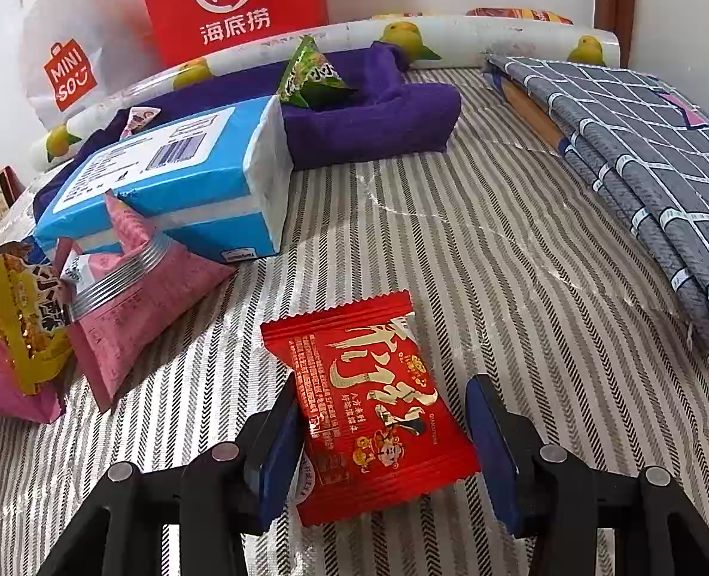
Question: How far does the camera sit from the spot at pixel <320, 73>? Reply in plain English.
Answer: I'd estimate 27.8 cm.

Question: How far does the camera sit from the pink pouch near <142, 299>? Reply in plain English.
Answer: I'd estimate 13.2 cm.

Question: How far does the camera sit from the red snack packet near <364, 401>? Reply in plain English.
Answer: I'd estimate 10.1 cm.

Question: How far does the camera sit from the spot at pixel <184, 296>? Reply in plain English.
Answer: I'd estimate 15.1 cm.

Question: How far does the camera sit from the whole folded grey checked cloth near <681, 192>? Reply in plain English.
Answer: I'd estimate 13.4 cm.

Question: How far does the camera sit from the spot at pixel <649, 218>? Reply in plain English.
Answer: I'd estimate 14.0 cm.

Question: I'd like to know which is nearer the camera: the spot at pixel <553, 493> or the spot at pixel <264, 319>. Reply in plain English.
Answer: The spot at pixel <553, 493> is nearer the lens.

